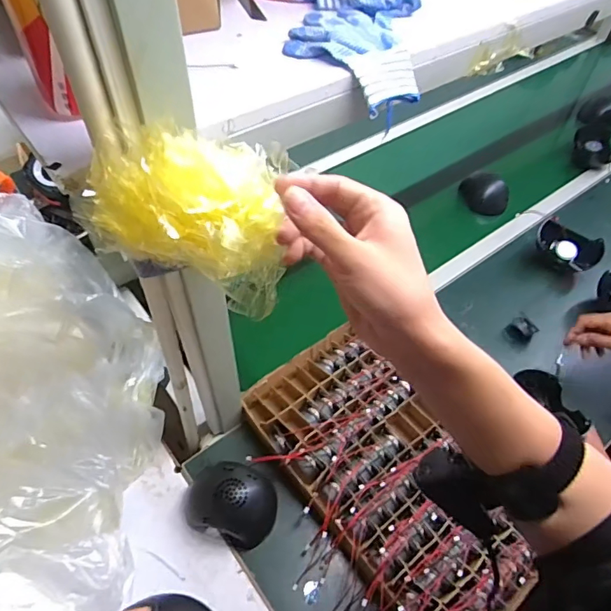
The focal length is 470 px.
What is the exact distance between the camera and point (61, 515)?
0.499 meters

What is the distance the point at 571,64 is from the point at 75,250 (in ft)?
7.131

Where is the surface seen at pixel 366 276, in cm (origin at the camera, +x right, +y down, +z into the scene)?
(3.5, -1.6, 26.7)

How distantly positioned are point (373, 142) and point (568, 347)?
722 millimetres

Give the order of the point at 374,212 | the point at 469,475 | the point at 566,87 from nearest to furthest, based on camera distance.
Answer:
1. the point at 374,212
2. the point at 469,475
3. the point at 566,87

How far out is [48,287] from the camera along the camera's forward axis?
2.716 ft

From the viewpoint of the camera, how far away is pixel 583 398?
832mm

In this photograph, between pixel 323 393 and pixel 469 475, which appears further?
pixel 323 393

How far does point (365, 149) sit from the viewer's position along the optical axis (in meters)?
1.280

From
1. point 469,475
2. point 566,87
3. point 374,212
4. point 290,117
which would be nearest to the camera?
point 374,212

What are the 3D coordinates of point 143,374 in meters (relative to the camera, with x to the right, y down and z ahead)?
(-0.258, 0.110, 0.749)

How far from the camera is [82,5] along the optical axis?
0.888 feet

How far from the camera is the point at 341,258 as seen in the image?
0.885 feet

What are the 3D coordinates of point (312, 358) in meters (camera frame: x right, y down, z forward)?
(0.013, 0.093, 0.833)

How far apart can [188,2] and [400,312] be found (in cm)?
44.0

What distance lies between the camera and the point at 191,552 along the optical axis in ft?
2.136

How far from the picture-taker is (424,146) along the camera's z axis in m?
1.428

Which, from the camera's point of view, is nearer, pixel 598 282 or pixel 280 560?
pixel 280 560

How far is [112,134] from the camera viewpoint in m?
0.326

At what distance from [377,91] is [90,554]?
565 mm

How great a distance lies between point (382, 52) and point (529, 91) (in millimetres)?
2042

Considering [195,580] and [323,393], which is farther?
[323,393]

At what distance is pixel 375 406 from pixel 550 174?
1430mm
